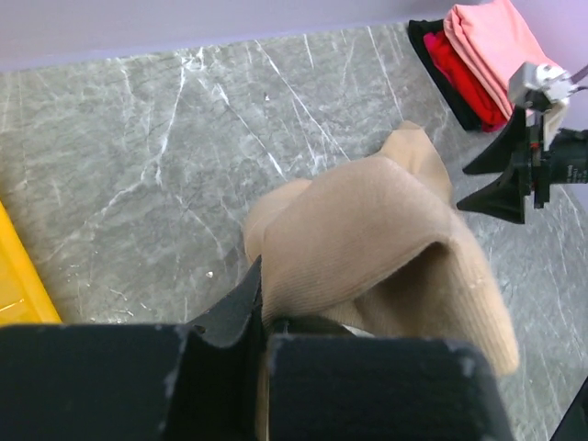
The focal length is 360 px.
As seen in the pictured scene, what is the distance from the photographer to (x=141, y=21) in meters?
0.396

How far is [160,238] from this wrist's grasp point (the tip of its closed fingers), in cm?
25.5

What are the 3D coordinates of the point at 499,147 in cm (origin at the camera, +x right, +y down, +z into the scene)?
(26.1, -9.5, 45.0)

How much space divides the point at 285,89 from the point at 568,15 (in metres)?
0.619

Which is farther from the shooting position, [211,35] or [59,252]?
[211,35]

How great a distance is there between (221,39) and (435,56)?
39.3cm

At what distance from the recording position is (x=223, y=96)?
457 mm

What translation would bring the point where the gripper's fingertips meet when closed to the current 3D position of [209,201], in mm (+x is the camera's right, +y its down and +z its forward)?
(-87, -41, 255)

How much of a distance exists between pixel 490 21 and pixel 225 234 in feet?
2.019

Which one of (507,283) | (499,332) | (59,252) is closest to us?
(499,332)

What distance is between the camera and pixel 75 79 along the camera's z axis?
0.384 m

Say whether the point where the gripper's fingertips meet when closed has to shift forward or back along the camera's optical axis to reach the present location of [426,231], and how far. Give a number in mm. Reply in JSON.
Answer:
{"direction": "back", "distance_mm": 54}

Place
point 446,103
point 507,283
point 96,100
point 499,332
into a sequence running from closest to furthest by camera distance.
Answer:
point 499,332 < point 96,100 < point 507,283 < point 446,103

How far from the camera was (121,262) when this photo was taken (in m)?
0.346

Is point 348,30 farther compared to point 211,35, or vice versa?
point 348,30

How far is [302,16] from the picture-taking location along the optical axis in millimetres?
531

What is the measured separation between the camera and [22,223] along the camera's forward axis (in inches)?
12.66

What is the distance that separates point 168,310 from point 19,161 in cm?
19.9

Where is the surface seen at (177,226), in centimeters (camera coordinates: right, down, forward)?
(-12.2, 0.4, 38.1)

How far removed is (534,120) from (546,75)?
0.060m

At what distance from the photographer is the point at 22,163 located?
13.24 inches

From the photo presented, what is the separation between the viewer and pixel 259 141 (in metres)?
0.459

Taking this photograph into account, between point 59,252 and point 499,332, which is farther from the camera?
point 59,252

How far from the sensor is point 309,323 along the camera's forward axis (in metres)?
0.082

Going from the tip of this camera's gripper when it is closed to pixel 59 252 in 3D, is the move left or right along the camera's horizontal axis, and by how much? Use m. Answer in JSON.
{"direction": "left", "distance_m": 0.208}

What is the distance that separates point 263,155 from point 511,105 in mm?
439

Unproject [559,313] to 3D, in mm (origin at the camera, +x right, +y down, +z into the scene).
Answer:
(457, 156, 610)
